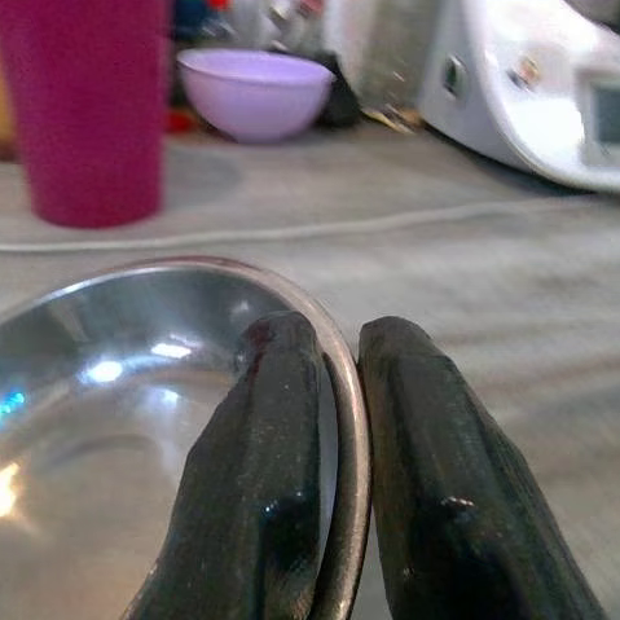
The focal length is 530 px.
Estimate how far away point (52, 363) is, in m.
0.172
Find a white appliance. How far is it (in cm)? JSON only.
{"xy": [562, 99], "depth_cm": 44.7}
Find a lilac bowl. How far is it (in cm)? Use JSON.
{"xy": [237, 92], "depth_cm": 45.0}
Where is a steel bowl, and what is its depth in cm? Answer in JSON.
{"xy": [25, 454], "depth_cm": 15.9}
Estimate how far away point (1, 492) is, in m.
0.152
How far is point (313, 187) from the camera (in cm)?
40.3
